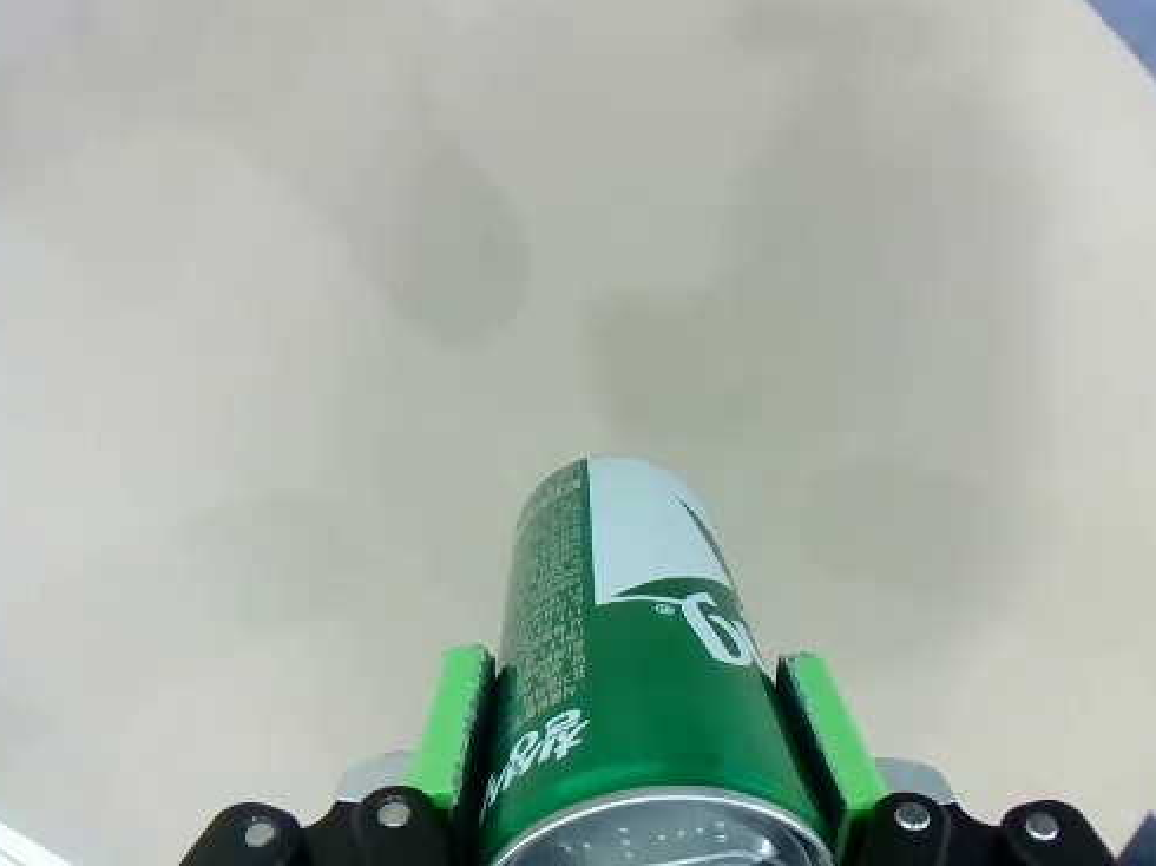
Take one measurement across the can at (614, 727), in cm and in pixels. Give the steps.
True size ≈ 4.2 cm
Opposite edges: (498, 720), (788, 738)
Apparent size = √((788 − 498)² + (738 − 720)²) = 291 px
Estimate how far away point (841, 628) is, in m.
0.358
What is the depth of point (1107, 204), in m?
0.344
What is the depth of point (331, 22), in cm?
25.9
